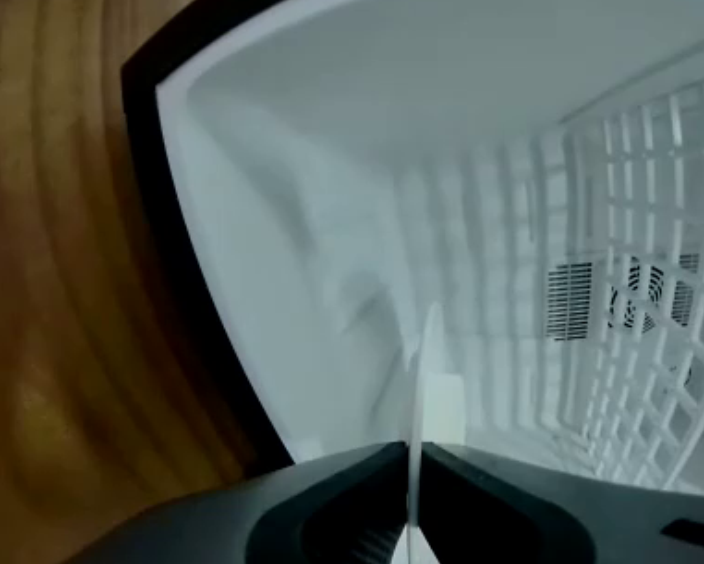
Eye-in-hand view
From the lens, the surface at (473,335) is about 11 in away.
The distance from the camera to the surface at (540,450) is 10 in.
Seen from the camera, the surface at (540,150) lies at a depth of 8 in.
